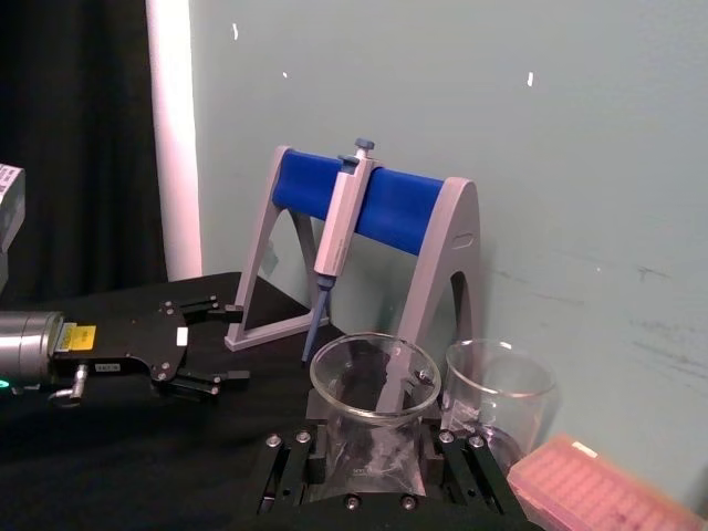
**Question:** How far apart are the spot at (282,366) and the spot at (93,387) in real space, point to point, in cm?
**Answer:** 21.9

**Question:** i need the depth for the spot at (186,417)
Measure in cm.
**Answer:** 46.1

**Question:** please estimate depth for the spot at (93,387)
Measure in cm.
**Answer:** 49.5

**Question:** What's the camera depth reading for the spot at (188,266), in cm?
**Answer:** 111.3

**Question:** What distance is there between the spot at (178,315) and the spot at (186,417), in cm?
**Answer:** 13.8

